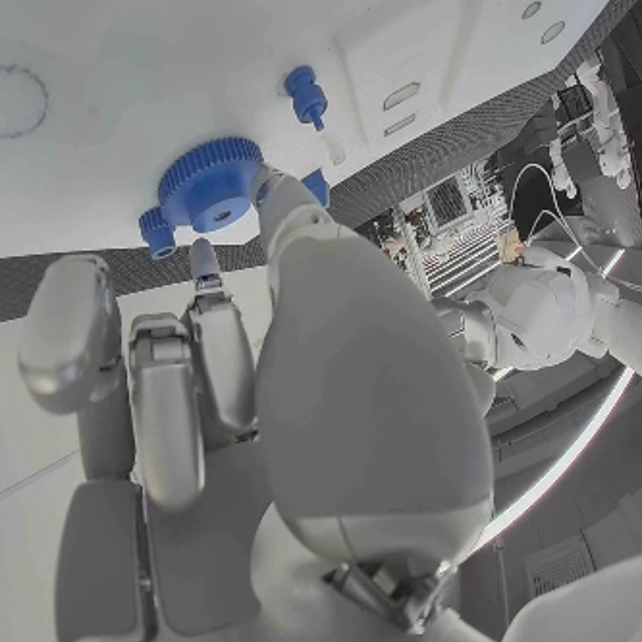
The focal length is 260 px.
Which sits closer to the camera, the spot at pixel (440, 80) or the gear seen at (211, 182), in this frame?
The gear seen at (211, 182)

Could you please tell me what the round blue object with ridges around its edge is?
A blue gear

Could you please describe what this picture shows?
A grey robotic hand reaches toward blue plastic parts on a white surface, with robotic equipment and a bright curved light strip in the background.

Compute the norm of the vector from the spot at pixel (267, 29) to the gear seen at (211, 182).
6.2 cm

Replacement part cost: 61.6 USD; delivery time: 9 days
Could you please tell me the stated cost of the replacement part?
61.6 USD

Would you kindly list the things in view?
Robotic hand, blue plastic parts, white surface, cables, light strip, robotic equipment

